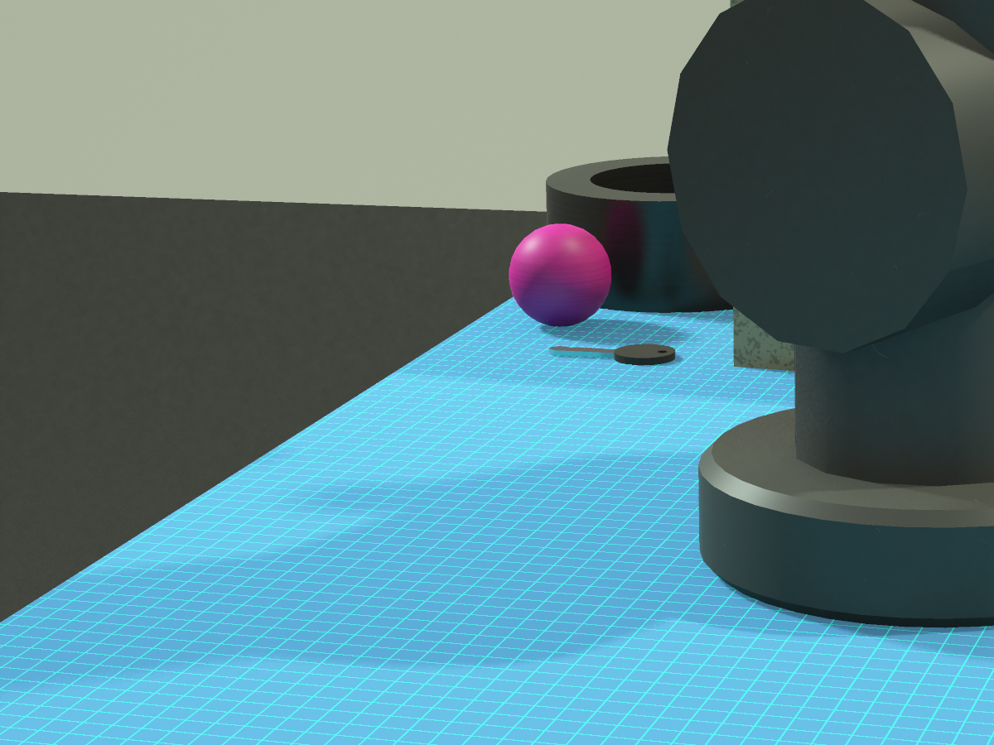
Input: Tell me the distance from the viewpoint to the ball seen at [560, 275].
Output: around 122.7 cm
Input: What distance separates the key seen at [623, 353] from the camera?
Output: around 118.7 cm
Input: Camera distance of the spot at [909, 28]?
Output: around 81.9 cm
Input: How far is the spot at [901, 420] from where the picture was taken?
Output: around 87.1 cm
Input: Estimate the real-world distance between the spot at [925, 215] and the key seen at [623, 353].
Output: around 36.9 cm
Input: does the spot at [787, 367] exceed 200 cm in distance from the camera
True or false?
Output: false
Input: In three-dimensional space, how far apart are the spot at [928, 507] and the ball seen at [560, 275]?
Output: around 39.5 cm
